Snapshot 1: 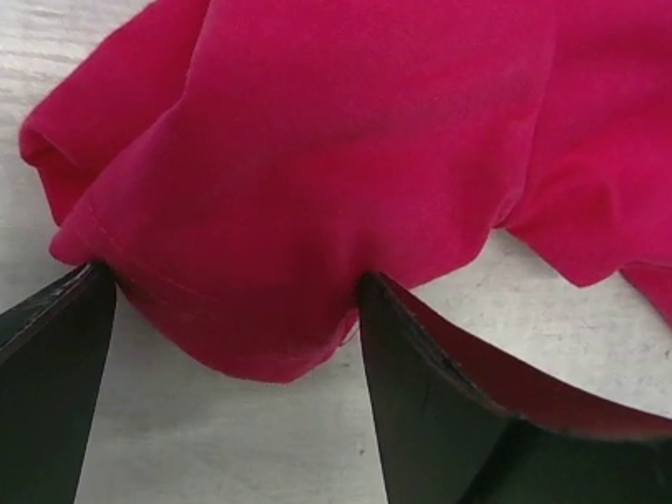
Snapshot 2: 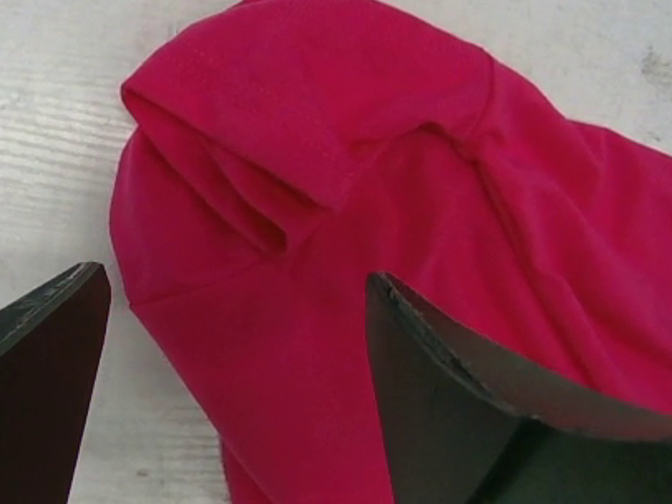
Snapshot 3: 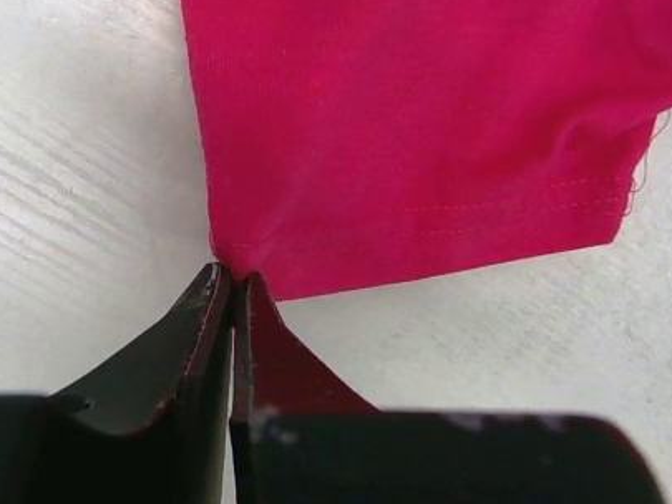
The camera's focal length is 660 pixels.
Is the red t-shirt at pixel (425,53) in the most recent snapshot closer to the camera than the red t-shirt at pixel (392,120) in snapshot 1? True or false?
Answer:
false
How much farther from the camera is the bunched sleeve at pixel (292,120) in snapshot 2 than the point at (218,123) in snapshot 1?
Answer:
0.08 metres
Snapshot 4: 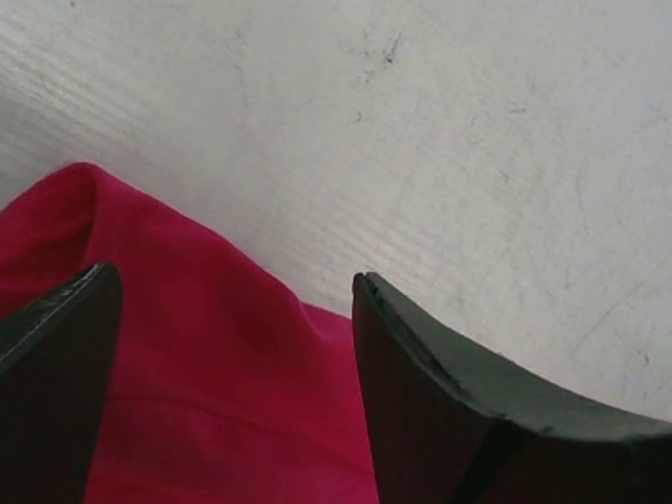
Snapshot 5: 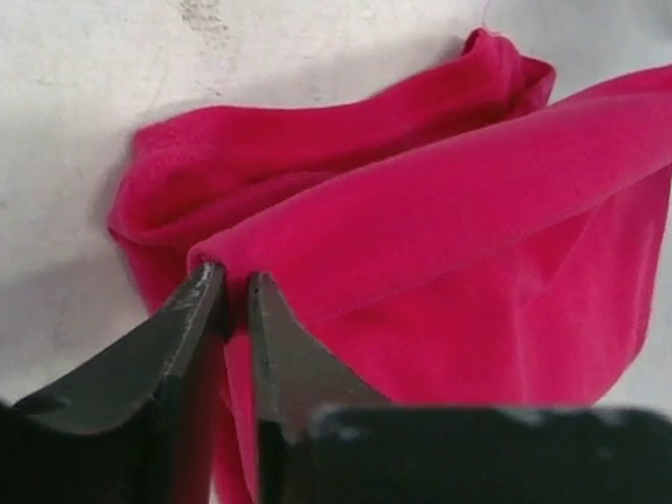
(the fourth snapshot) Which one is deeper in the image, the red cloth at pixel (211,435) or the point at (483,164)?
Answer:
the point at (483,164)
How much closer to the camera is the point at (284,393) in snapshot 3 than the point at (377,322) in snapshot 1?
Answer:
0.05 metres
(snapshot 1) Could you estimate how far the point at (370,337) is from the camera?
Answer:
0.14 metres
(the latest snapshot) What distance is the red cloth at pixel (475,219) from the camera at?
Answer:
0.20 metres
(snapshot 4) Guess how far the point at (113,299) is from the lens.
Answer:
0.14 metres
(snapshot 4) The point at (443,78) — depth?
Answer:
0.22 metres
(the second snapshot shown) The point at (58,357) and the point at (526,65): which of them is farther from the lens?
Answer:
the point at (526,65)
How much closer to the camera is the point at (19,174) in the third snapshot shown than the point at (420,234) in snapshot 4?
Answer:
0.05 metres
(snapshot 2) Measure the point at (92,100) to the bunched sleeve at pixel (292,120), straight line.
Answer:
0.07 metres
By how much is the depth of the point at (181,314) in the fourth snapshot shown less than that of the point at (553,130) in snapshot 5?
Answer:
0.04 metres
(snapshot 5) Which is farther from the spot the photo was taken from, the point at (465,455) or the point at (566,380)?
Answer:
the point at (566,380)
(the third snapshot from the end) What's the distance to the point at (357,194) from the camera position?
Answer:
0.19 metres
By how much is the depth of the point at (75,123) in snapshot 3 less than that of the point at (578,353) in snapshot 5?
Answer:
0.15 metres
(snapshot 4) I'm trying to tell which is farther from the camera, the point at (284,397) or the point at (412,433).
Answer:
the point at (284,397)
